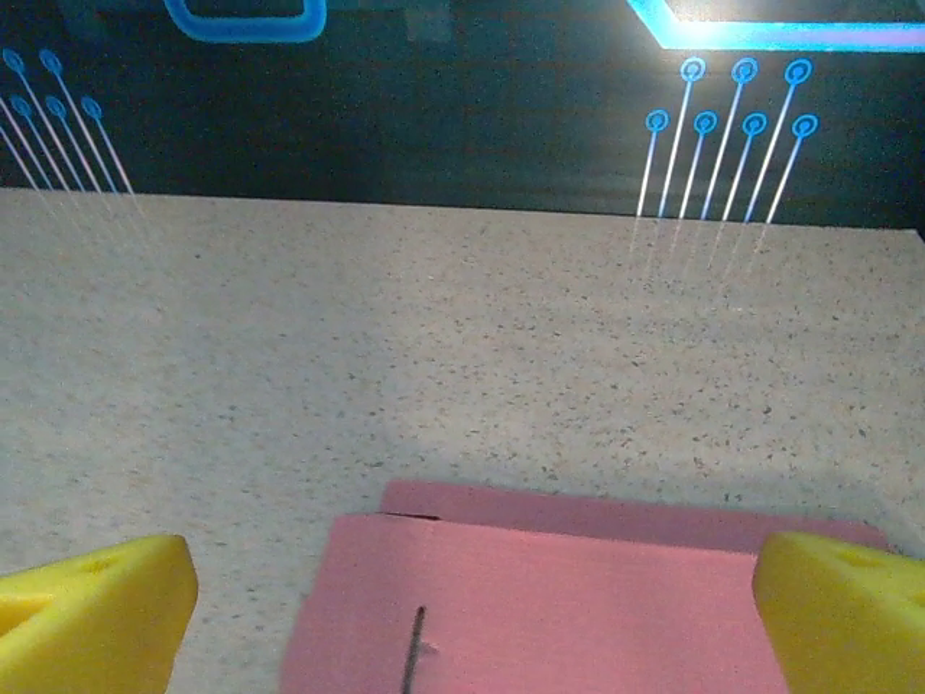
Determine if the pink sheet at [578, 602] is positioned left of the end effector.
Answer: No.
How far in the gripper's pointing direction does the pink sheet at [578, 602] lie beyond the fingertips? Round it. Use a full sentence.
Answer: Along the tool axis, the pink sheet at [578, 602] sits beyond the tool tip by 5 inches.
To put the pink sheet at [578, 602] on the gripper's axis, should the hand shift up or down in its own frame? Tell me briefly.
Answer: Move down.
